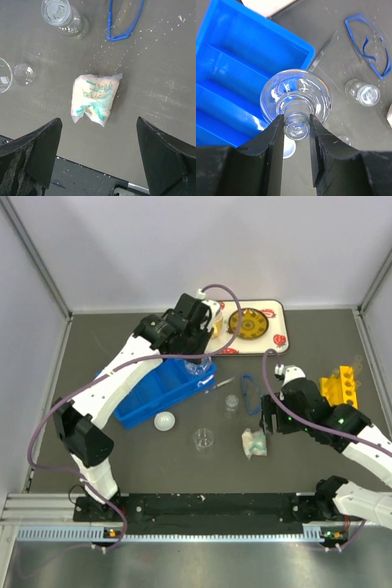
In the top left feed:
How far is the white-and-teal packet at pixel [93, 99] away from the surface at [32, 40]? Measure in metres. 0.170
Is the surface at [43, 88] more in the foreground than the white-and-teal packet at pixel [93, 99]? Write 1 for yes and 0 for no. 0
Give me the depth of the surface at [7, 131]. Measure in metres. 0.352
